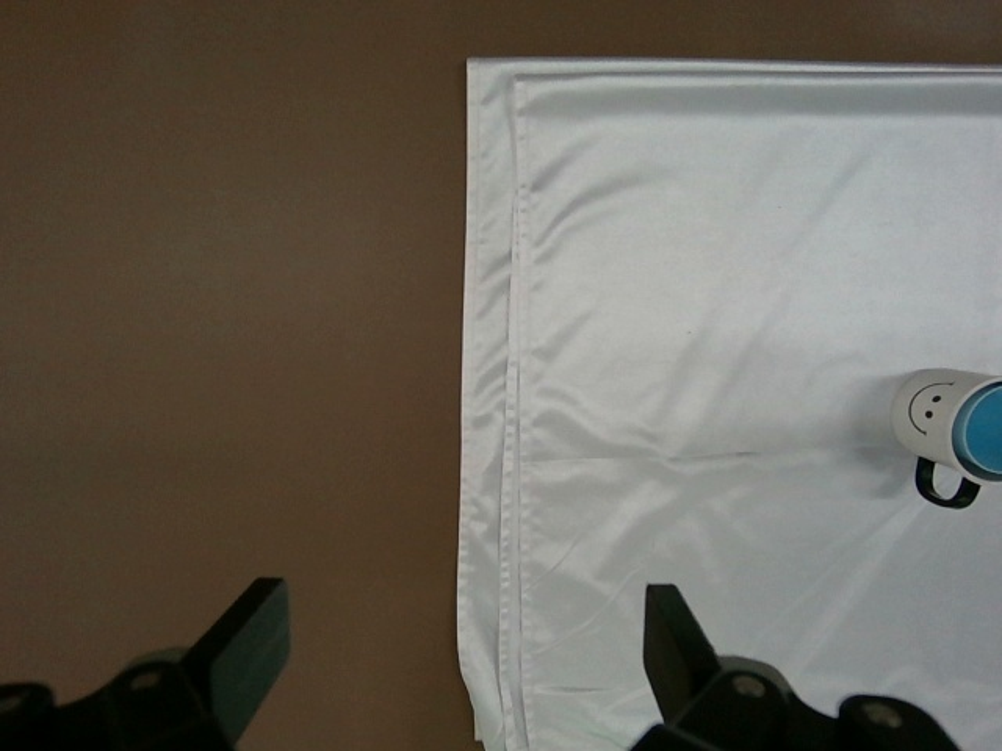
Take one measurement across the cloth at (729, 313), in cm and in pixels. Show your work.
Physical span: about 57.1 cm
Endpoints: (729, 63), (729, 653)
Span in pixels = 653 - 63 = 590 px
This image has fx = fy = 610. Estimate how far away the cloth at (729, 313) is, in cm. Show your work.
Distance from the camera = focal length * physical span / span in pixels = 610 * 57.1 / 590 = 59.0 cm
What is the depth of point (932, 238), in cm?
56.1
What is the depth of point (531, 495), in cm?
59.9
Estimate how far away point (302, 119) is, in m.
0.55
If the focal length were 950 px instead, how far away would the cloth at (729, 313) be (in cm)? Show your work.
Distance from the camera = focal length * physical span / span in pixels = 950 * 57.1 / 590 = 91.9 cm
